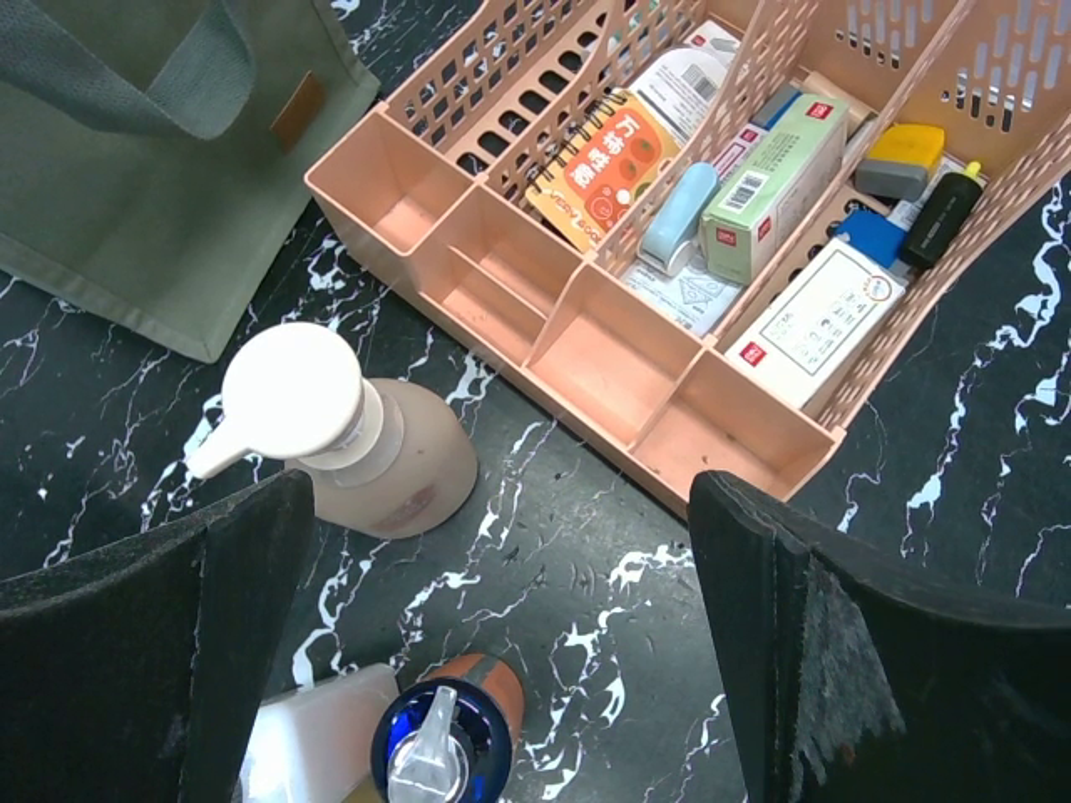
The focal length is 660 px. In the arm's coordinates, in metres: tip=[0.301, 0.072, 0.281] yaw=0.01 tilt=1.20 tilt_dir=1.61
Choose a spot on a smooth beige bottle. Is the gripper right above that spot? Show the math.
Smooth beige bottle: at (385, 450)
Going straight down, the gripper lands at: (533, 572)
Offset right in the image ~ -0.057 m
Offset up in the image ~ 0.038 m
Image right, in the arm's axes = (cos(yaw), sin(yaw)) = (cos(0.01), sin(0.01)) = (1.000, 0.010)
Image up, in the arm's axes = (-sin(yaw), cos(yaw)) = (-0.010, 1.000)
Move = offset right * image right + offset up * image up = -0.057 * (1.000, 0.010) + 0.038 * (-0.010, 1.000) = (-0.057, 0.037) m
New position = tip + move = (0.301, 0.072) + (-0.057, 0.037) = (0.244, 0.109) m
Distance to move = sqrt((-0.057)**2 + 0.037**2) = 0.068 m
Lined up (within 0.02 m)? 0.068 >= 0.02, so no
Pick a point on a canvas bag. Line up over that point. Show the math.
Canvas bag: at (164, 124)
Going straight down, the gripper lands at: (533, 572)
Offset right in the image ~ -0.167 m
Offset up in the image ~ 0.190 m
Image right, in the arm's axes = (cos(yaw), sin(yaw)) = (cos(0.01), sin(0.01)) = (1.000, 0.010)
Image up, in the arm's axes = (-sin(yaw), cos(yaw)) = (-0.010, 1.000)
Move = offset right * image right + offset up * image up = -0.167 * (1.000, 0.010) + 0.190 * (-0.010, 1.000) = (-0.169, 0.188) m
New position = tip + move = (0.301, 0.072) + (-0.169, 0.188) = (0.132, 0.260) m
Distance to move = sqrt((-0.169)**2 + 0.188**2) = 0.253 m
Lined up before moving (within 0.02 m)? 0.253 >= 0.02, so no
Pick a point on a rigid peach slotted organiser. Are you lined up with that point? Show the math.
Rigid peach slotted organiser: at (392, 218)
Going straight down, the gripper lands at: (533, 572)
Offset right in the image ~ -0.100 m
Offset up in the image ~ 0.244 m
Image right, in the arm's axes = (cos(yaw), sin(yaw)) = (cos(0.01), sin(0.01)) = (1.000, 0.010)
Image up, in the arm's axes = (-sin(yaw), cos(yaw)) = (-0.010, 1.000)
Move = offset right * image right + offset up * image up = -0.100 * (1.000, 0.010) + 0.244 * (-0.010, 1.000) = (-0.102, 0.243) m
New position = tip + move = (0.301, 0.072) + (-0.102, 0.243) = (0.199, 0.315) m
Distance to move = sqrt((-0.102)**2 + 0.243**2) = 0.264 m
Lined up (within 0.02 m)? 0.264 >= 0.02, so no
